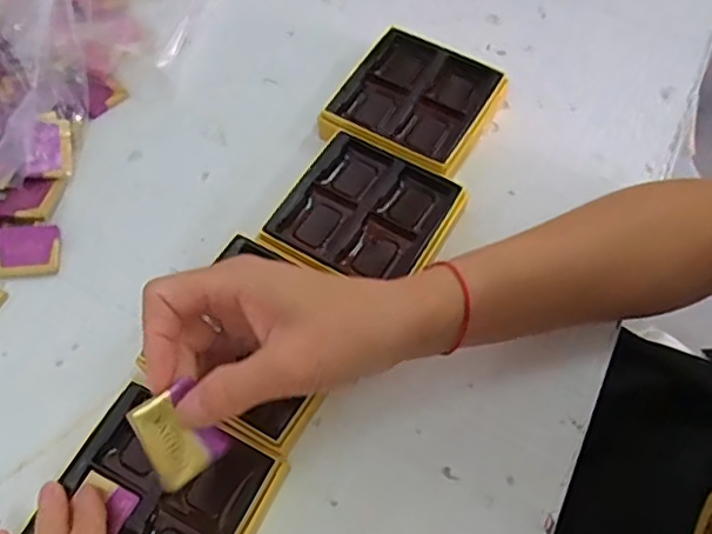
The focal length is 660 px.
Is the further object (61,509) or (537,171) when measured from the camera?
(537,171)

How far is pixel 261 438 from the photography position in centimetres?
34.1

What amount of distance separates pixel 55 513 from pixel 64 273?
160mm

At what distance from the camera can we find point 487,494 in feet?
1.158

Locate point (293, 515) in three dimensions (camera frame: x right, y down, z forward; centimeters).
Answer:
(-3.3, 13.1, 34.7)

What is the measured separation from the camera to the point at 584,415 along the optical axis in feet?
1.214

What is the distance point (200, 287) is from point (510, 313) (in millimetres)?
159

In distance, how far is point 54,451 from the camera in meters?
0.369

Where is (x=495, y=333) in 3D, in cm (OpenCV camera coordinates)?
(7.3, 3.5, 34.3)

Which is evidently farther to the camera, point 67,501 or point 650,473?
point 650,473

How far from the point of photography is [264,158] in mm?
463

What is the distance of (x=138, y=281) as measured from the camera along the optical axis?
0.416 m

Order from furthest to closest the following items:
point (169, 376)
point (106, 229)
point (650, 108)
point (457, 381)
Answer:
point (650, 108)
point (106, 229)
point (457, 381)
point (169, 376)

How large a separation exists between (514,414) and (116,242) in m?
0.271

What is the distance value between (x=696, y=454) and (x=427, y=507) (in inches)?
9.61

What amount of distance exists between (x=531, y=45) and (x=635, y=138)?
113mm

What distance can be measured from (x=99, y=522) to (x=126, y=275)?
161mm

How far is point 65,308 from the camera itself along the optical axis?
407 millimetres

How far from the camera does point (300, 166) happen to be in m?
0.456

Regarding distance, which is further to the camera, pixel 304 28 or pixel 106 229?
pixel 304 28

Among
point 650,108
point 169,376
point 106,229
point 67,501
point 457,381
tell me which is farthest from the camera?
point 650,108

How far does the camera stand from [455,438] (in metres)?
0.368

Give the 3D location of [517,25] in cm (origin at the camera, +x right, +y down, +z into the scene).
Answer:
(12.8, -19.2, 52.3)
